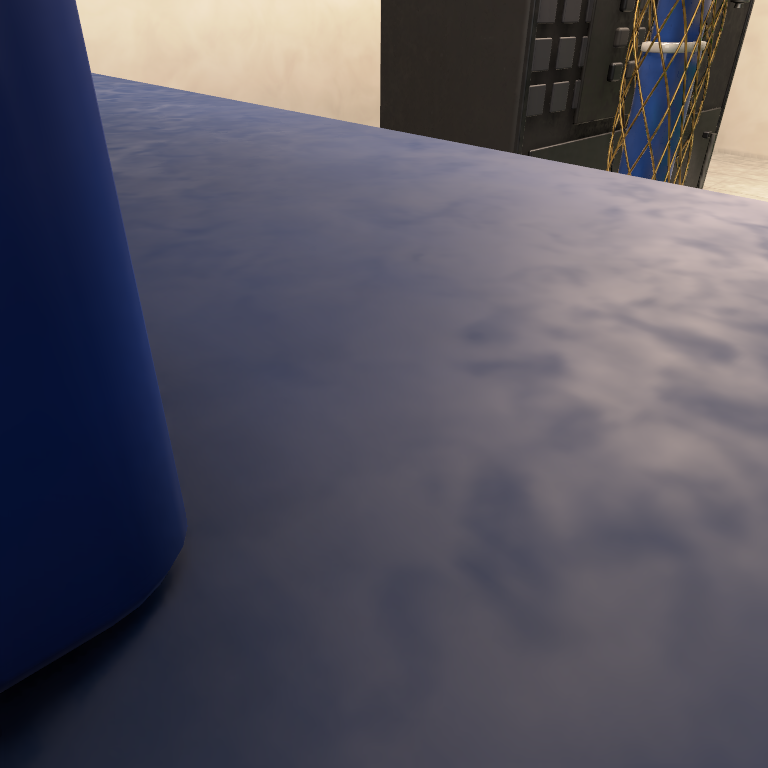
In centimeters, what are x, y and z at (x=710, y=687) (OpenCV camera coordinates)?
(5.1, 4.8, 9.7)

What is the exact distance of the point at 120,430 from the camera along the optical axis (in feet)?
0.294

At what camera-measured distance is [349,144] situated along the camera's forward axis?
0.467m

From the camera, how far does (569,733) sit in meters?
0.090

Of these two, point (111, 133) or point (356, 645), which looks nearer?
point (356, 645)

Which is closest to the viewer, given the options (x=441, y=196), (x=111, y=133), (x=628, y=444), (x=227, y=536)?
(x=227, y=536)

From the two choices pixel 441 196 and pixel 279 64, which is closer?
pixel 441 196

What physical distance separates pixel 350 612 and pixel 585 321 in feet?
0.457

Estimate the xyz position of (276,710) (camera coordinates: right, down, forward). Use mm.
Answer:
(-16, 49, 93)

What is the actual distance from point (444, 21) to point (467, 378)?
295.1cm

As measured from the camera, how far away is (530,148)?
8.947ft

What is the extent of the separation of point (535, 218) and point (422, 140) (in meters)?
0.210

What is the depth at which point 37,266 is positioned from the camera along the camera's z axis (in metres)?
0.072

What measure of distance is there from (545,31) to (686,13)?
0.547 meters

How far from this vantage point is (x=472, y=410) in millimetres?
162

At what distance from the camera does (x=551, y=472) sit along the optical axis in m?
0.141

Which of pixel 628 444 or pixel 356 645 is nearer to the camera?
pixel 356 645

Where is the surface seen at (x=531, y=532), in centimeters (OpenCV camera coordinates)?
(3.0, 3.0, 12.5)

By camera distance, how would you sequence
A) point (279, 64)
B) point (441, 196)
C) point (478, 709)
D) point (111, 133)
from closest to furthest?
1. point (478, 709)
2. point (441, 196)
3. point (111, 133)
4. point (279, 64)

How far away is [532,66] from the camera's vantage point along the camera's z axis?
98.12 inches

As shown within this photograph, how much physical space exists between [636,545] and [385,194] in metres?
0.267

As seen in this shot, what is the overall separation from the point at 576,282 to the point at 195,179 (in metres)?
0.244

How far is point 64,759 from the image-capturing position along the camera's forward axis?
0.284 ft
